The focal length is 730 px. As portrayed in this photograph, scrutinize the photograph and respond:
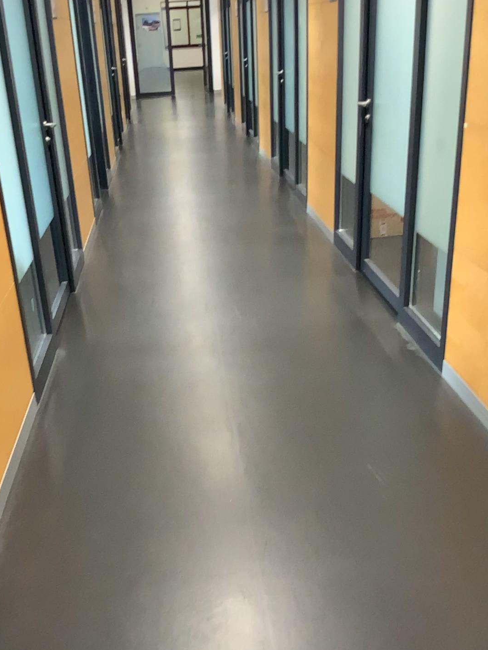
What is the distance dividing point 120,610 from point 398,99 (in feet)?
10.5

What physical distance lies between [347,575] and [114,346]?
200 cm

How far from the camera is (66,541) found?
228 centimetres

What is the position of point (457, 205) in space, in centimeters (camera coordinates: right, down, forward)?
(81, -46, 284)

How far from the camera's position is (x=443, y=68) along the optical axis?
10.8 ft

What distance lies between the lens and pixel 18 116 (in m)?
3.32

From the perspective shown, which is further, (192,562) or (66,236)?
(66,236)

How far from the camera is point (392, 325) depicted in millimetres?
3882

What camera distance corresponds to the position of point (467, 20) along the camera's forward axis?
2.79m

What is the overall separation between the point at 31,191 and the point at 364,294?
1.97m

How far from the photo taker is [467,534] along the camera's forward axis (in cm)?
227

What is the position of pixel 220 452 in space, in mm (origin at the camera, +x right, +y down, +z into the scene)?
(-90, 485, 2754)

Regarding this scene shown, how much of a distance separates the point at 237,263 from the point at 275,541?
9.32 feet

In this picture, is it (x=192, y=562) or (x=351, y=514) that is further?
(x=351, y=514)

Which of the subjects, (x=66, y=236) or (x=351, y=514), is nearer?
(x=351, y=514)

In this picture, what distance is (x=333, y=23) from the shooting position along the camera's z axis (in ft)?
15.8

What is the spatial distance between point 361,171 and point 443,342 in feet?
6.06

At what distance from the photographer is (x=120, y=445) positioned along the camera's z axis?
2.82 meters

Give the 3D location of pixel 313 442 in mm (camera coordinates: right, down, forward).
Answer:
(265, 451, 2805)

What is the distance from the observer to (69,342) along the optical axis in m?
3.82

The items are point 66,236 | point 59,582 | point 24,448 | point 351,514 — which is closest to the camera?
point 59,582

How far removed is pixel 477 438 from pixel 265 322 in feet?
4.83

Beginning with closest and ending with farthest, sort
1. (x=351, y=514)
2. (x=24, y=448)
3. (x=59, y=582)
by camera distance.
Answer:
(x=59, y=582) → (x=351, y=514) → (x=24, y=448)
